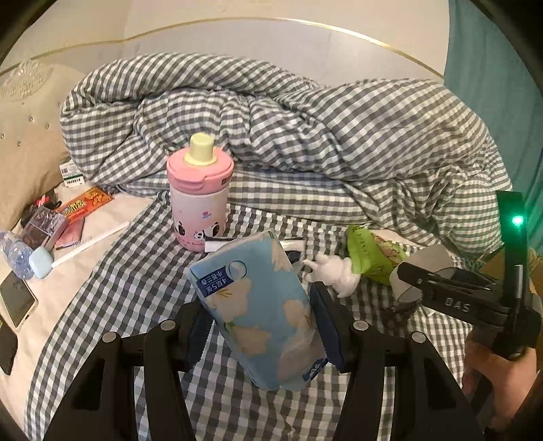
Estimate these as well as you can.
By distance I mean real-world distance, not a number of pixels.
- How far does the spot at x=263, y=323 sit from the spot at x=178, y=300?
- The actual distance between the spot at x=178, y=300 and the spot at x=263, y=323 is close to 0.175 meters.
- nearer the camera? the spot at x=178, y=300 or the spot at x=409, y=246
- Between the spot at x=178, y=300 and the spot at x=409, y=246, the one that comes first in depth is the spot at x=178, y=300.
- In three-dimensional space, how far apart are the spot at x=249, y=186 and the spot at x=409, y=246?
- The spot at x=249, y=186 and the spot at x=409, y=246 sit about 0.333 meters from each other.
